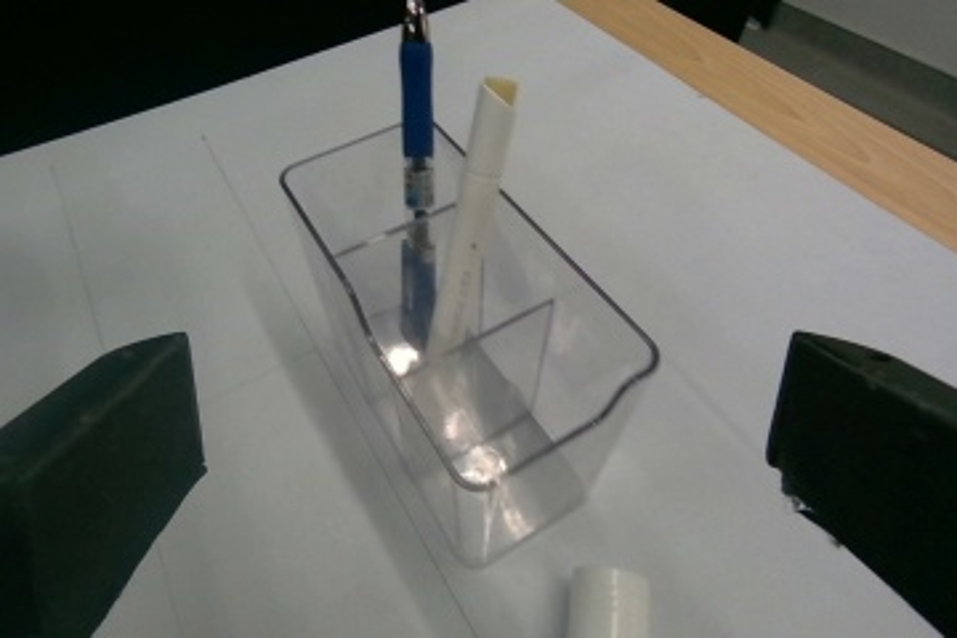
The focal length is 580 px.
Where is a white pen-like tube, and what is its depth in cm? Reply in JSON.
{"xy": [495, 112], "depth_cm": 17.2}
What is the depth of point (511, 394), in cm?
23.7
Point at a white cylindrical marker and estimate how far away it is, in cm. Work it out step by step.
Position in the image: (607, 604)
Edges: (570, 602), (647, 602)
Apparent size = 647 − 570 = 77 px
True size ≈ 2.4 cm
Distance = focal length × true size / apparent size = 580 × 2.4 / 77 = 18.1 cm
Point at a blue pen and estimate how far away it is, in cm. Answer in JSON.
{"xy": [416, 309], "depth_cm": 21.9}
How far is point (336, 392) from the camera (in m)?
0.263
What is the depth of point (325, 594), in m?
0.213
